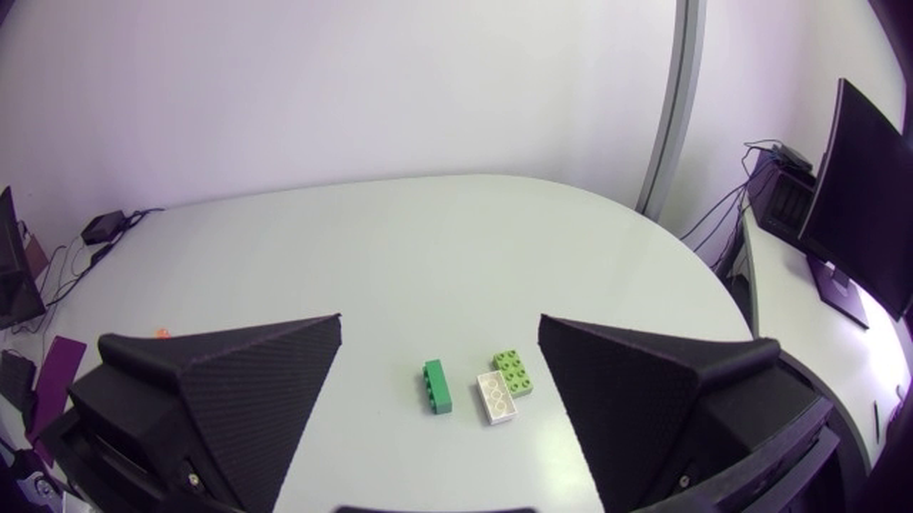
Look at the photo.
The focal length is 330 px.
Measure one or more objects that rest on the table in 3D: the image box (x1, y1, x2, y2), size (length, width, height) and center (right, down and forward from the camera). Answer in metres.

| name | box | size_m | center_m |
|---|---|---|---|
| white toy brick | [476, 370, 516, 425] | [0.067, 0.035, 0.023] | [0.049, 0.175, 0.370] |

